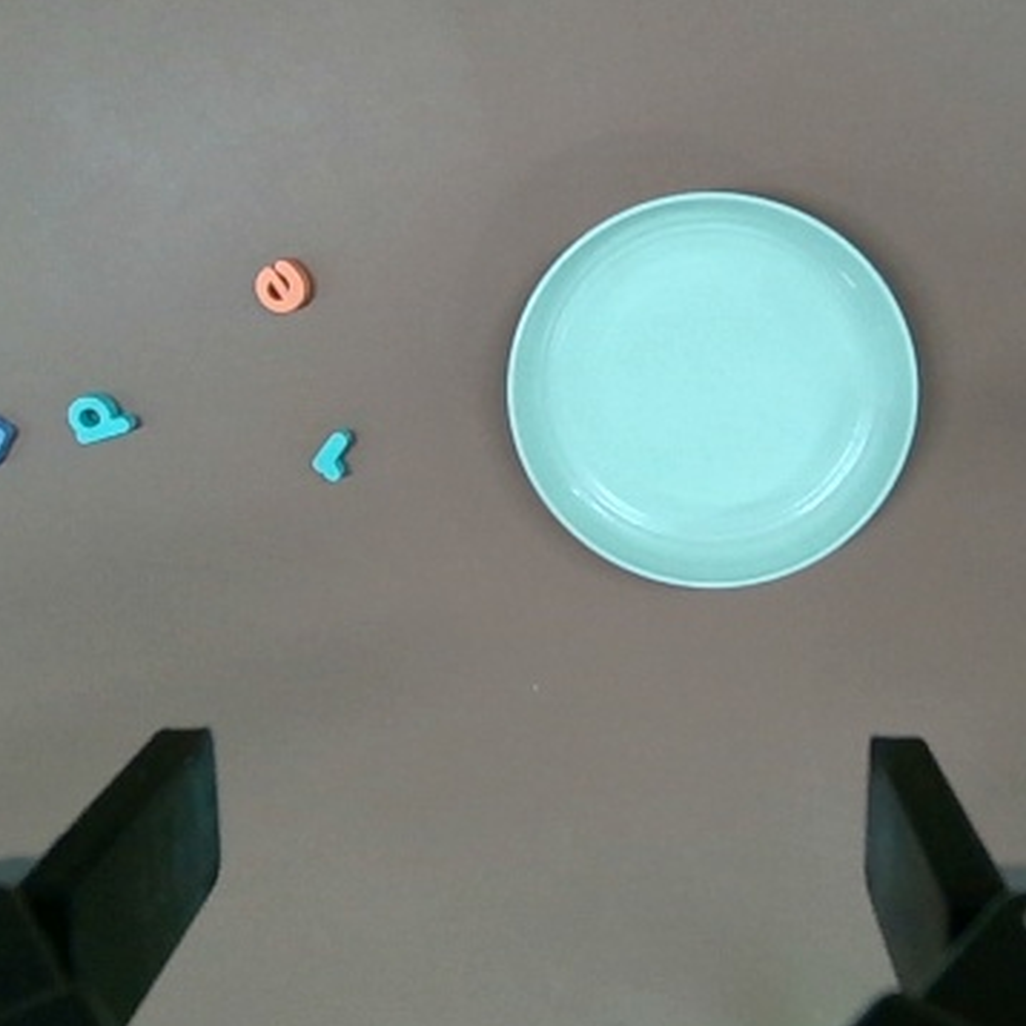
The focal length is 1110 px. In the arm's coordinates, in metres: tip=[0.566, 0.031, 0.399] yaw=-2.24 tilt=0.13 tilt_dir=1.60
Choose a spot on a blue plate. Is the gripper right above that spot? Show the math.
Blue plate: pixel (712, 353)
Going straight down, the gripper lands at: (675, 319)
Error right in the picture ≈ 0.018 m
Error up in the picture ≈ -0.018 m
Picture right, in the arm's axes = (cos(yaw), sin(yaw)) = (cos(-2.24), sin(-2.24)) = (-0.620, -0.784)
Picture up, in the arm's axes = (-sin(yaw), cos(yaw)) = (0.784, -0.620)
Move = error right * picture right + error up * picture up = 0.018 * (-0.620, -0.784) + (-0.018) * (0.784, -0.620) = (-0.025, -0.003) m
Goal = tip + move = (0.566, 0.031) + (-0.025, -0.003) = (0.541, 0.028) m
Distance to move = sqrt((-0.025)^2 + (-0.003)^2) = 0.025 m
Lined up (within 0.02 m)? 0.025 >= 0.02, so no
